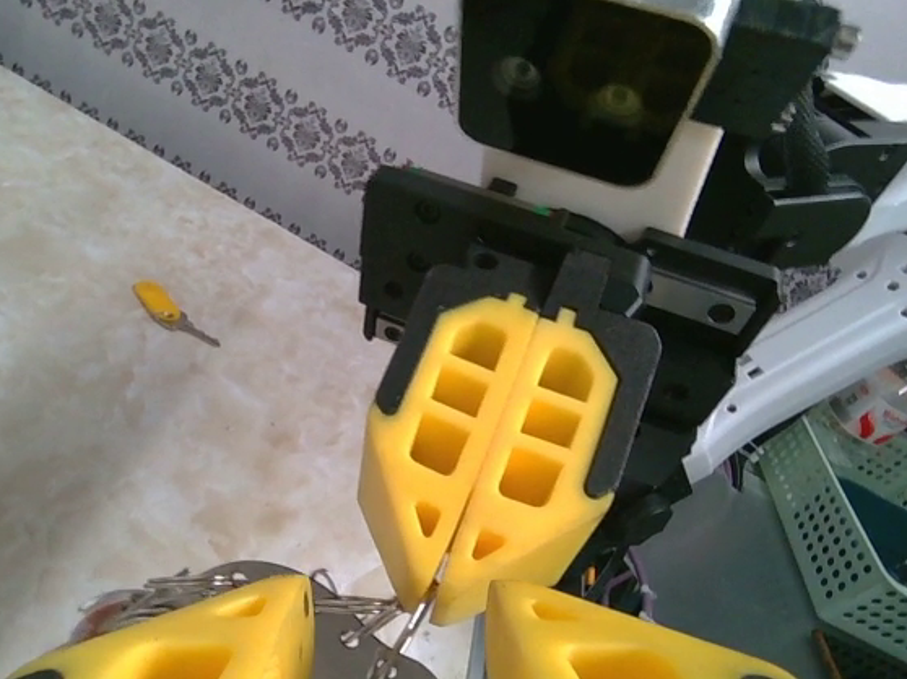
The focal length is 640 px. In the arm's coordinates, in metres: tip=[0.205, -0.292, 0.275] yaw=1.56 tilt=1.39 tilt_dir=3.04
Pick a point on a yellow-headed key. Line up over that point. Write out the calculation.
Yellow-headed key: at (171, 311)
Where the gripper would land: below the picture
Gap right in the picture ≈ -0.079 m
Gap up in the picture ≈ 0.370 m
Picture right, in the arm's axes = (cos(yaw), sin(yaw)) = (cos(1.56), sin(1.56)) = (0.011, 1.000)
Picture up, in the arm's axes = (-sin(yaw), cos(yaw)) = (-1.000, 0.011)
Move = gap right * picture right + gap up * picture up = -0.079 * (0.011, 1.000) + 0.370 * (-1.000, 0.011) = (-0.371, -0.075) m
Goal = tip + move = (0.205, -0.292) + (-0.371, -0.075) = (-0.166, -0.367) m
Length of the move = sqrt((-0.371)^2 + (-0.075)^2) = 0.379 m
Lined up before moving (within 0.02 m)? 0.379 >= 0.02, so no
